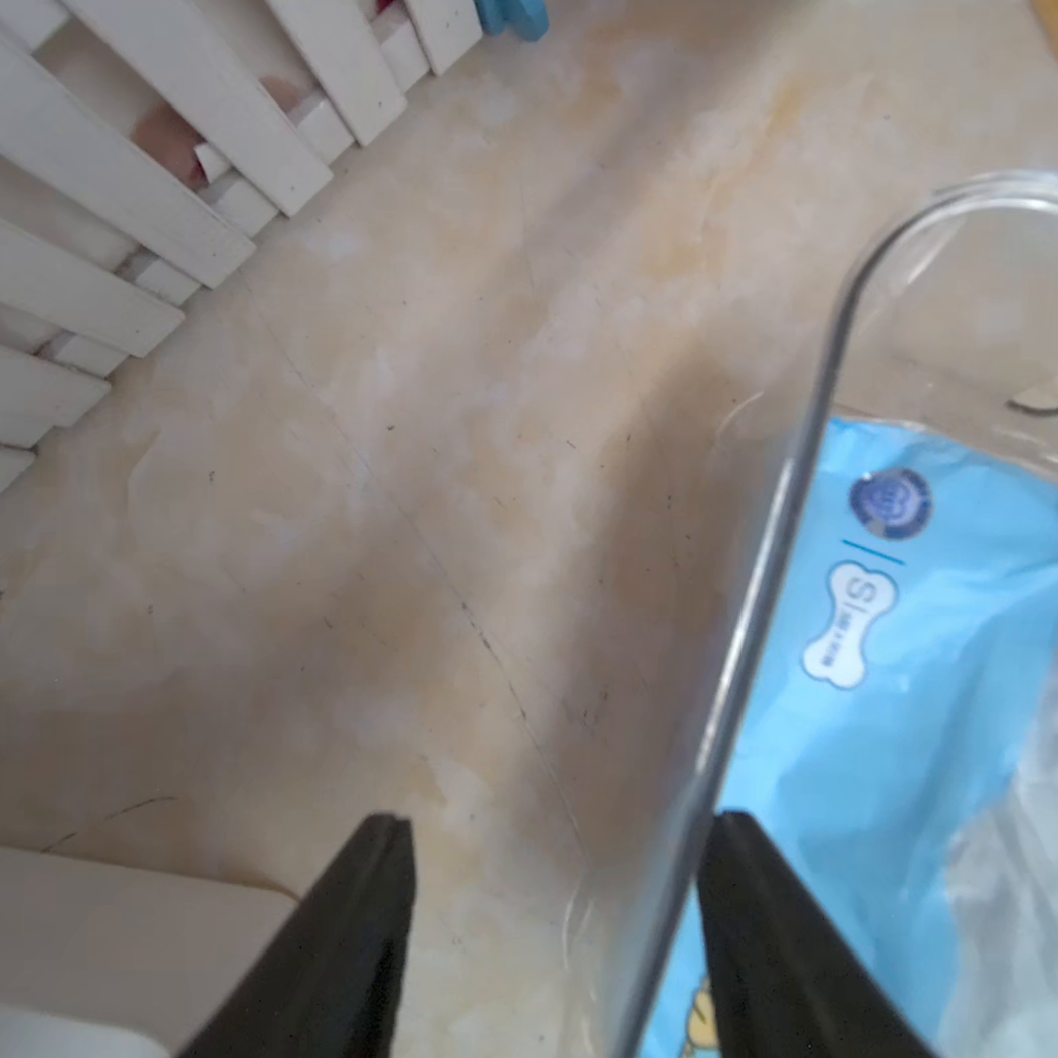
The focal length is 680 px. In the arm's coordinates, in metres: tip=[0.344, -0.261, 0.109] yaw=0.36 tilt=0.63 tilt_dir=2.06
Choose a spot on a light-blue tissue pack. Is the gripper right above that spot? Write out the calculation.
Light-blue tissue pack: at (870, 711)
Spot straight below the gripper: (583, 722)
Offset right in the image ≈ 0.055 m
Offset up in the image ≈ 0.015 m
Image right, in the arm's axes = (cos(yaw), sin(yaw)) = (cos(0.36), sin(0.36)) = (0.936, 0.352)
Image up, in the arm's axes = (-sin(yaw), cos(yaw)) = (-0.352, 0.936)
Move = offset right · image right + offset up · image up = 0.055 · (0.936, 0.352) + 0.015 · (-0.352, 0.936) = (0.046, 0.033) m
Goal = tip + move = (0.344, -0.261) + (0.046, 0.033) = (0.390, -0.228) m
Length of the move = √(0.046² + 0.033²) = 0.057 m
Lined up (within 0.02 m)? 0.057 ≥ 0.02, so no
